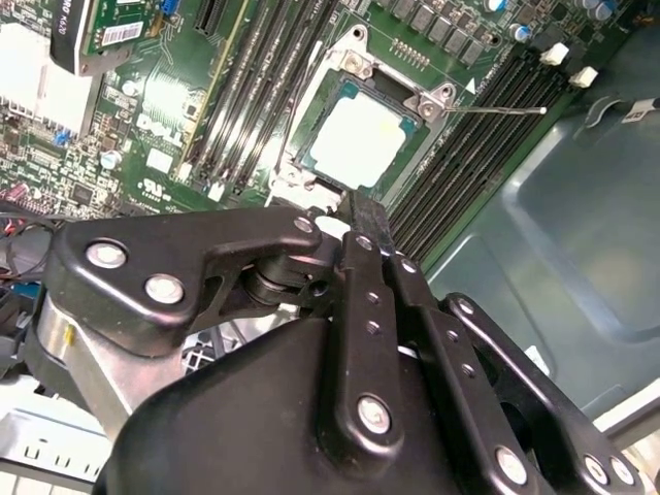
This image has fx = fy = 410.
- Which one is more in the foreground, the point at (x=572, y=334) or the point at (x=315, y=104)?
- The point at (x=572, y=334)
- What's the camera's distance to the point at (x=44, y=23)?
- 202mm
- What is the depth value of the point at (x=410, y=334)?
- 101mm
- camera to the point at (x=156, y=136) distance pls
- 233mm
- Estimate the distance from the camera to the point at (x=154, y=94).
- 220mm
